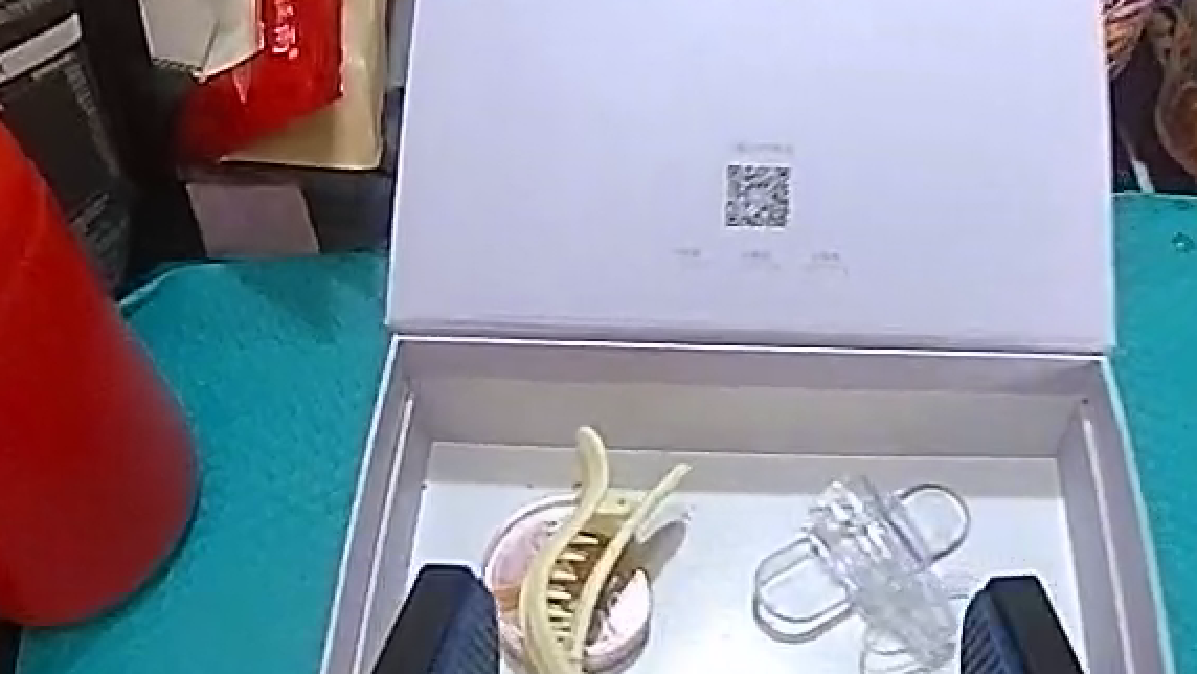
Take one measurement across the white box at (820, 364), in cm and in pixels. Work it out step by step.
True size ≈ 22.1 cm
Opposite edges: (390, 358), (1108, 368)
Size in pixels = √((1108 − 390)² + (368 − 358)²) = 718 px
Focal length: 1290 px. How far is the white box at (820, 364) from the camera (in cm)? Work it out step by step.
Distance = focal length × true size / size in pixels = 1290 × 22.1 / 718 = 39.7 cm
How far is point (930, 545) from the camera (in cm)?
39.7
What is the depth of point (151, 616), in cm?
37.5
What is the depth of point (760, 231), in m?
0.385
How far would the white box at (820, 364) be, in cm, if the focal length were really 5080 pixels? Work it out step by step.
Distance = focal length × true size / size in pixels = 5080 × 22.1 / 718 = 156.4 cm
